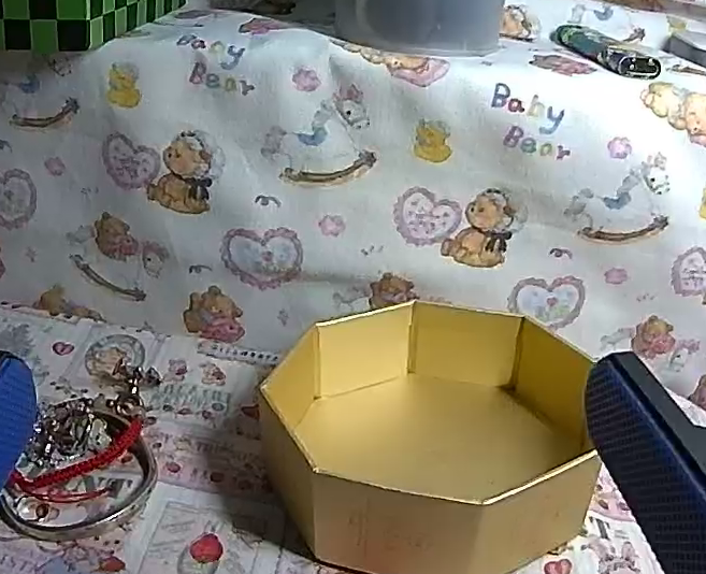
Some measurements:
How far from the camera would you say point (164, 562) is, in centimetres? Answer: 20.0
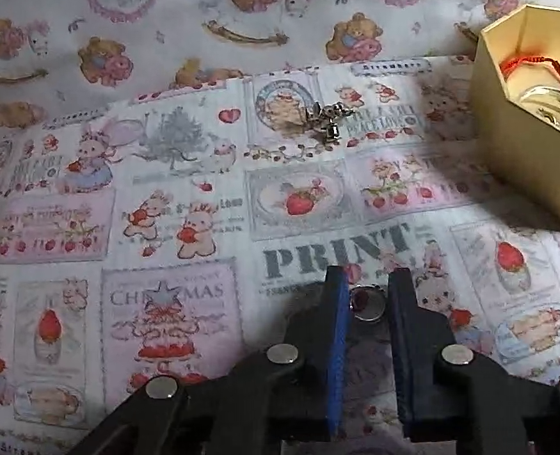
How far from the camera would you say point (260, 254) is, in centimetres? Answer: 14.3
